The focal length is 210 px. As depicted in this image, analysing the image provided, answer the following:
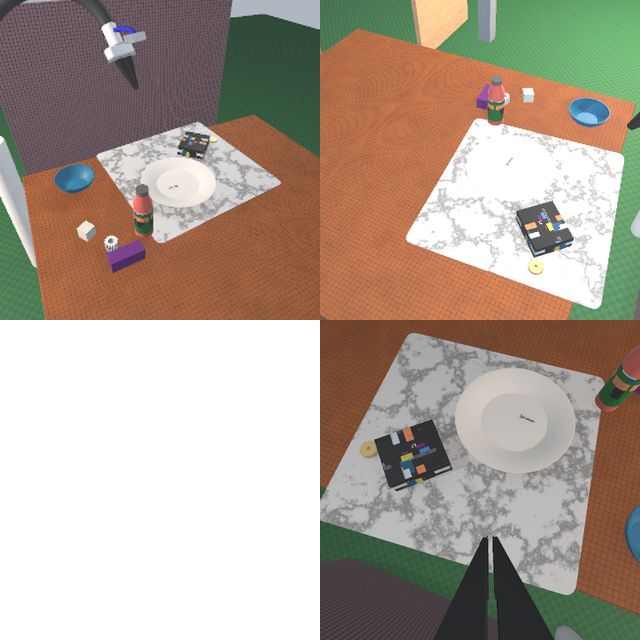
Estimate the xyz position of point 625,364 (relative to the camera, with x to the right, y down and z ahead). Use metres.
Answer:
(0.236, -0.187, 0.334)

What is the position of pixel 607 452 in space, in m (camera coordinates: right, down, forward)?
(0.243, -0.052, 0.392)

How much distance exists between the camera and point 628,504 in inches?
14.28

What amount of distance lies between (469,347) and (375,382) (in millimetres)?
216

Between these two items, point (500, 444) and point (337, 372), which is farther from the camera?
point (337, 372)

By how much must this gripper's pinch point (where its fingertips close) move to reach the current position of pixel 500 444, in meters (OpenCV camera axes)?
(0.032, -0.107, 0.260)

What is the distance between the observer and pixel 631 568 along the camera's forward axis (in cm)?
33.3

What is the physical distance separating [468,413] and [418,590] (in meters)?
0.83

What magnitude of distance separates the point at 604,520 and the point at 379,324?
630 millimetres

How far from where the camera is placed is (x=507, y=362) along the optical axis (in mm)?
454

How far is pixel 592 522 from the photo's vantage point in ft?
1.16

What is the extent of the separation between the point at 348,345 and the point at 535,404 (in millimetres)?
427

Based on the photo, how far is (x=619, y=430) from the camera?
0.41 metres

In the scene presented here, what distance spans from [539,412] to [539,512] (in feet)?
0.65

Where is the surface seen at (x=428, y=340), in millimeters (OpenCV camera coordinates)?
(-113, -309, 472)

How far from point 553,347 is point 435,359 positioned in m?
0.26

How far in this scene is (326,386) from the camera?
438 millimetres

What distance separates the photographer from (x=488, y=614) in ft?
3.06

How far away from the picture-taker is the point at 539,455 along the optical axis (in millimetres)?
377

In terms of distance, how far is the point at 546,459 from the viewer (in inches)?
14.55

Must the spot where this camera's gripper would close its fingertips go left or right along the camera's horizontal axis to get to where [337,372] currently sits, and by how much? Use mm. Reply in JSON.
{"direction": "left", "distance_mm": 305}
